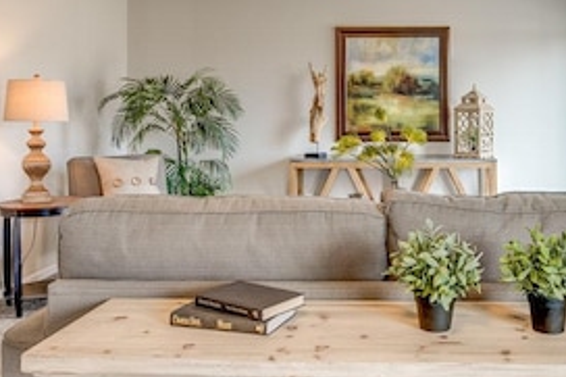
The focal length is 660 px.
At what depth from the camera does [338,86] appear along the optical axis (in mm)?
5740

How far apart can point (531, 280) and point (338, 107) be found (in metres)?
4.57

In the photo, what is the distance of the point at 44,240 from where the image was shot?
16.1ft

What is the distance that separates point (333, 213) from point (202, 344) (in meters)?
0.47

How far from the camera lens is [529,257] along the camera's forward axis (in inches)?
52.1

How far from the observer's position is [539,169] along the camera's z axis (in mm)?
5562

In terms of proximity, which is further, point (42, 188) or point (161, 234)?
point (42, 188)

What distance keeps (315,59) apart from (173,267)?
14.1ft

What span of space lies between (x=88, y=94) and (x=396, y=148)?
9.49ft

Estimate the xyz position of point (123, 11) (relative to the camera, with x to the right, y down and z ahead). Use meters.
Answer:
(-1.37, -1.57, 5.92)

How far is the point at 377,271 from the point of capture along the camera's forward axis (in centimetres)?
167

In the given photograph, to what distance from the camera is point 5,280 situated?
13.9 ft

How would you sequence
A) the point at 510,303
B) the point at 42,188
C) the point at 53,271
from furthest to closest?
1. the point at 53,271
2. the point at 42,188
3. the point at 510,303

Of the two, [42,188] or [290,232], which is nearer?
[290,232]

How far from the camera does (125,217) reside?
1728mm

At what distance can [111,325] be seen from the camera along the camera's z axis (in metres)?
1.49

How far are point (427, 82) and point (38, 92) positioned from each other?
317 centimetres

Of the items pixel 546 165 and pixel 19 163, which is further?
pixel 546 165

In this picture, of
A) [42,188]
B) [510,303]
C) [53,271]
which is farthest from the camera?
[53,271]

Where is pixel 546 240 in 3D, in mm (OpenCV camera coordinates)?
(549, 109, 1336)

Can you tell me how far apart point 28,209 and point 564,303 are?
311 cm

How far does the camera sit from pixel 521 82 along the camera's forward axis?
550 centimetres

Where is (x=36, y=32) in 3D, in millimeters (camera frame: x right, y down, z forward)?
(-1596, -1045, 4550)
